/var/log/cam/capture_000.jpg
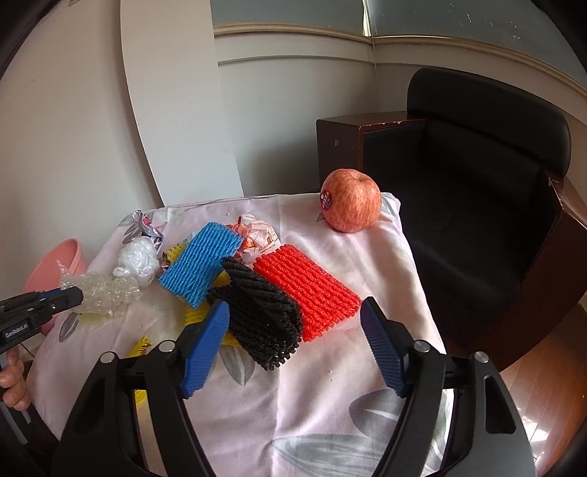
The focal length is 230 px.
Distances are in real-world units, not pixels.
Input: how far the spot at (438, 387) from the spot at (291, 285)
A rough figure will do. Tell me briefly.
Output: Around 15 centimeters, point to point.
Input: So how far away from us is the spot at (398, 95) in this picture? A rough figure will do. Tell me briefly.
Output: Depth: 102 centimeters.
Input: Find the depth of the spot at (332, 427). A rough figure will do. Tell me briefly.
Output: Roughly 12 centimeters from the viewpoint.
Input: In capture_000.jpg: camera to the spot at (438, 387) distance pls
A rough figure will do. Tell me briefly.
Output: It's 5 centimeters away.
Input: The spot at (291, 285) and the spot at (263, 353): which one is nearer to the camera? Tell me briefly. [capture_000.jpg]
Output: Should be the spot at (263, 353).
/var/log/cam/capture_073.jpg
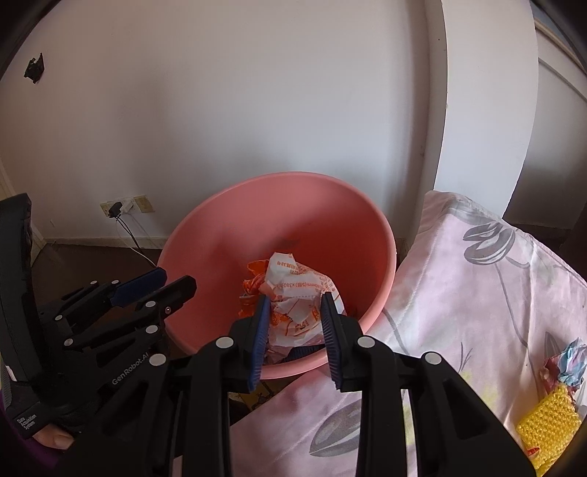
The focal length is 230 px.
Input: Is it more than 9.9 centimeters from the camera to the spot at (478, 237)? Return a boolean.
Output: True
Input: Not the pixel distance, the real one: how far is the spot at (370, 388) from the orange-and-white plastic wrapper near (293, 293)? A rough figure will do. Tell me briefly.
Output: approx 7 centimeters
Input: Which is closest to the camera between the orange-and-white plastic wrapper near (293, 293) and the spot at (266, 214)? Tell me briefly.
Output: I'd say the orange-and-white plastic wrapper near (293, 293).
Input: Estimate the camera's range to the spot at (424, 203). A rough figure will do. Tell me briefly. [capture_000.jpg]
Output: That's 60 centimeters.
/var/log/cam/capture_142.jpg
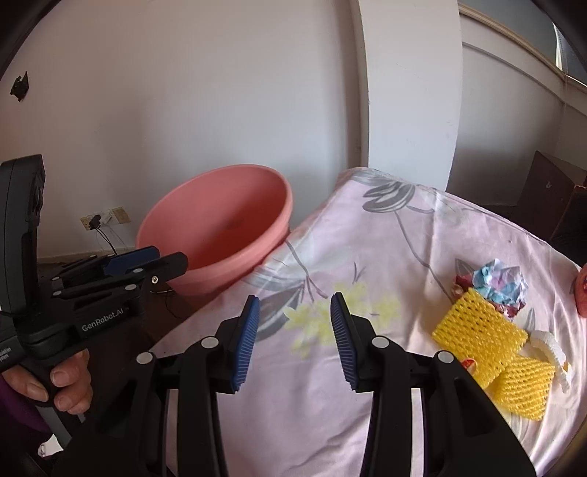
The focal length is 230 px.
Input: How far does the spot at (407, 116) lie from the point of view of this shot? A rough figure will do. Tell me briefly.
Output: The spot at (407, 116) sits about 45 centimeters away.
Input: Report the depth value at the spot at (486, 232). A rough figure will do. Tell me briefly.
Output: Its depth is about 22 centimeters.
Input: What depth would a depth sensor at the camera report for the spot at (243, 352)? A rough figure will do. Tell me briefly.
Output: Looks like 8 centimeters.
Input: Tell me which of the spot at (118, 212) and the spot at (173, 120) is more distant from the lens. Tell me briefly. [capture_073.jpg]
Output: The spot at (118, 212) is deeper.
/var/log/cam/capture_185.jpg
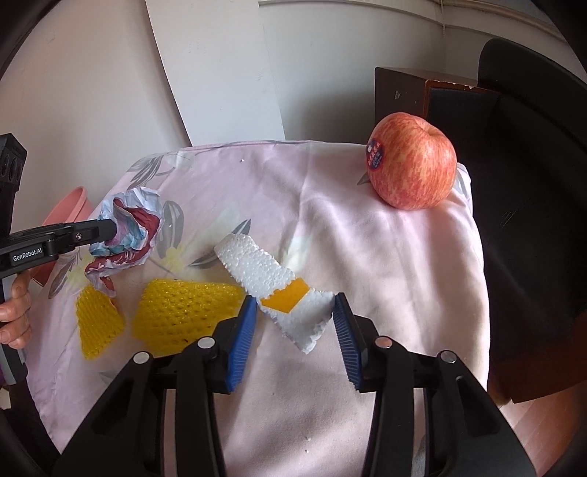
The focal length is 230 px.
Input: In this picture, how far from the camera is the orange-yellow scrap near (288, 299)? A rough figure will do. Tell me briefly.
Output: Depth: 12 centimeters.
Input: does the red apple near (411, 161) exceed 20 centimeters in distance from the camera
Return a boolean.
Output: False
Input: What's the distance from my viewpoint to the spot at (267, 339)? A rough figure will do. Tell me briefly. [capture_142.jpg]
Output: The spot at (267, 339) sits about 18 centimeters away.
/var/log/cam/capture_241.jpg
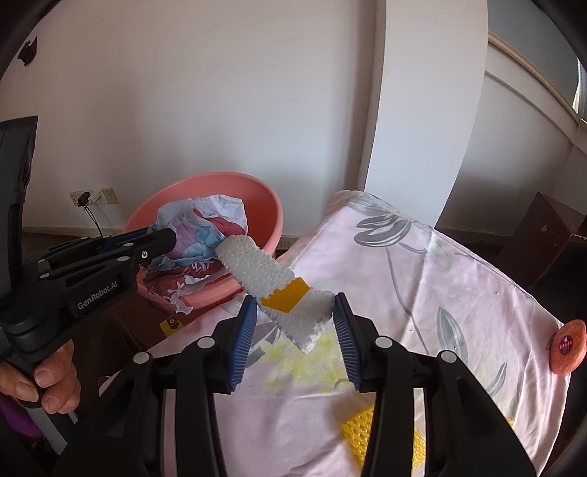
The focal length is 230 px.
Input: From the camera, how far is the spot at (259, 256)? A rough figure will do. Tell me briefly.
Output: 14 centimeters from the camera.
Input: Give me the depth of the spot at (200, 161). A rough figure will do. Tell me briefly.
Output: The depth is 65 centimeters.
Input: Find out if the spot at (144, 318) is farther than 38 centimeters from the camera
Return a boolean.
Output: True
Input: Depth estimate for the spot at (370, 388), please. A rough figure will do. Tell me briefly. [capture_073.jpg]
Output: The spot at (370, 388) sits about 5 centimeters away.
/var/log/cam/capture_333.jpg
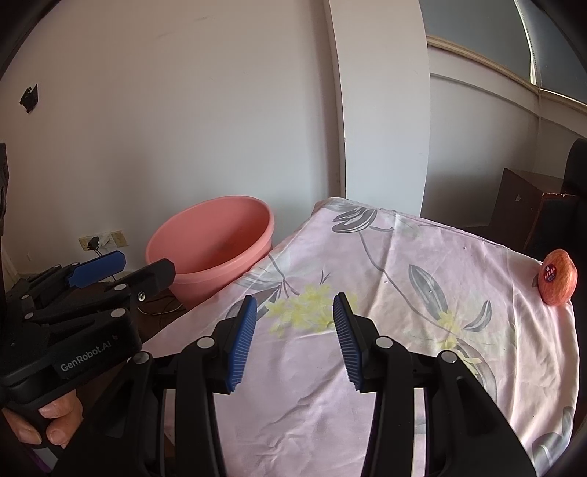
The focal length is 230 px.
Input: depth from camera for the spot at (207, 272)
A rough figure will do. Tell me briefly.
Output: I'd estimate 26 centimeters.
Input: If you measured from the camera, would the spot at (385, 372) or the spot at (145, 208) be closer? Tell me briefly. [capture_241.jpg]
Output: I'd say the spot at (385, 372).
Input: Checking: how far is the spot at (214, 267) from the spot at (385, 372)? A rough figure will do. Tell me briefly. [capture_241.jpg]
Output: I'd say 14 centimeters.
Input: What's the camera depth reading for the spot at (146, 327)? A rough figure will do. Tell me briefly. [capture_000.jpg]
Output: Roughly 20 centimeters from the viewpoint.
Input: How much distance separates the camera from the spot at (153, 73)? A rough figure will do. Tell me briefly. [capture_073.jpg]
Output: Around 40 centimeters.
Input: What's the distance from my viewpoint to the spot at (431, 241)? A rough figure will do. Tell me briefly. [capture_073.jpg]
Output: 19 centimeters.
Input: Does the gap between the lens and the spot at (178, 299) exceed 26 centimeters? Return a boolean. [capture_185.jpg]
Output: False
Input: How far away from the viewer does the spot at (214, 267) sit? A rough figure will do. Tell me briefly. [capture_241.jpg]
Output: It's roughly 16 centimeters from the lens.
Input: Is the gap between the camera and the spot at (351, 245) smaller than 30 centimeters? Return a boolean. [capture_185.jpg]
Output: True
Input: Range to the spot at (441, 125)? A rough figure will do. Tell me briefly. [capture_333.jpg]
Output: Roughly 70 centimeters from the viewpoint.
